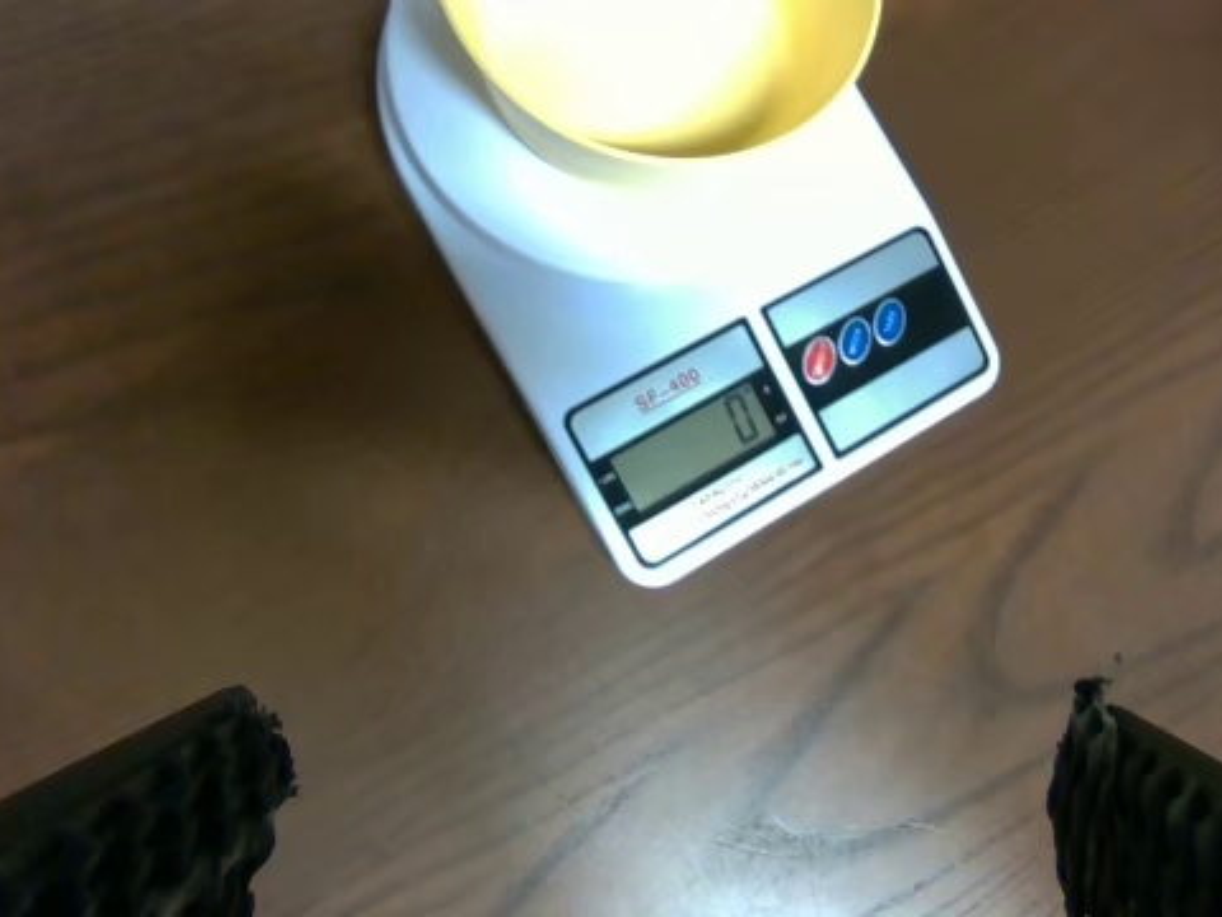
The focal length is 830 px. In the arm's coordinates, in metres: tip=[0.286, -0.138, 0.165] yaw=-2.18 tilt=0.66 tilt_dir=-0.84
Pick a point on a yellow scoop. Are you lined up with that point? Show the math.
Yellow scoop: pixel (645, 85)
Where the gripper would land if lowered vertically: (577, 660)
Gap right in the picture: about 0.013 m
Gap up in the picture: about 0.174 m
Picture right, in the arm's axes = (cos(yaw), sin(yaw)) = (cos(-2.18), sin(-2.18)) = (-0.572, -0.820)
Picture up, in the arm's axes = (-sin(yaw), cos(yaw)) = (0.820, -0.572)
Move = gap right * picture right + gap up * picture up = 0.013 * (-0.572, -0.820) + 0.174 * (0.820, -0.572) = (0.135, -0.110) m
Goal = tip + move = (0.286, -0.138) + (0.135, -0.110) = (0.421, -0.248) m
Distance to move = sqrt(0.135^2 + (-0.110)^2) = 0.174 m
Lined up (within 0.02 m)? 0.174 >= 0.02, so no
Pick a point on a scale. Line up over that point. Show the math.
Scale: pixel (729, 314)
Where the gripper would land if lowered vertically: (577, 660)
Gap right in the picture: about 0.043 m
Gap up in the picture: about 0.109 m
Picture right, in the arm's axes = (cos(yaw), sin(yaw)) = (cos(-2.18), sin(-2.18)) = (-0.572, -0.820)
Picture up, in the arm's axes = (-sin(yaw), cos(yaw)) = (0.820, -0.572)
Move = gap right * picture right + gap up * picture up = 0.043 * (-0.572, -0.820) + 0.109 * (0.820, -0.572) = (0.065, -0.098) m
Goal = tip + move = (0.286, -0.138) + (0.065, -0.098) = (0.351, -0.236) m
Distance to move = sqrt(0.065^2 + (-0.098)^2) = 0.118 m
Already lined up (within 0.02 m)? 0.118 >= 0.02, so no
